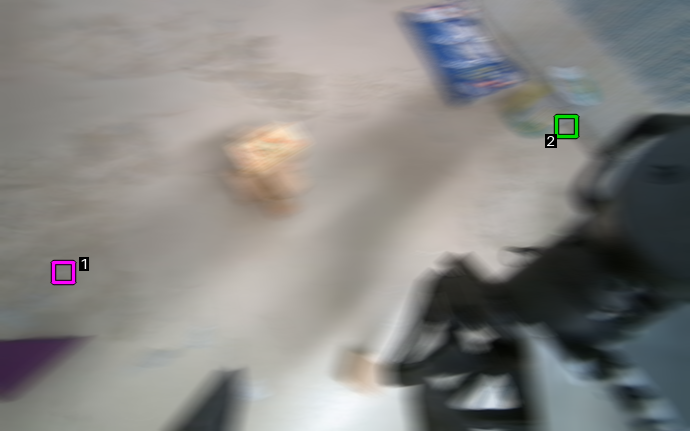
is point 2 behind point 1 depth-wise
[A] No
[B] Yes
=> [B]
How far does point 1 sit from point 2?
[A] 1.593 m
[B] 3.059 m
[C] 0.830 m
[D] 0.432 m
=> [C]
